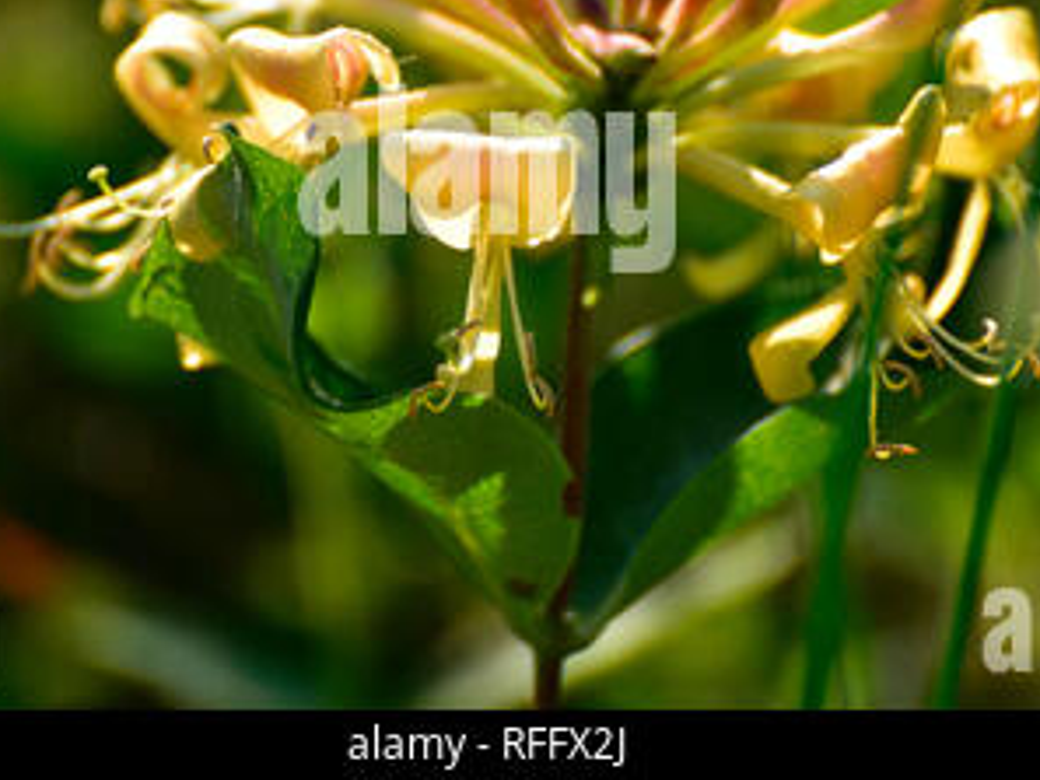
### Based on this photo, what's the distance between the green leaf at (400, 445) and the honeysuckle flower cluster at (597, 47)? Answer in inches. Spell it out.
One inch

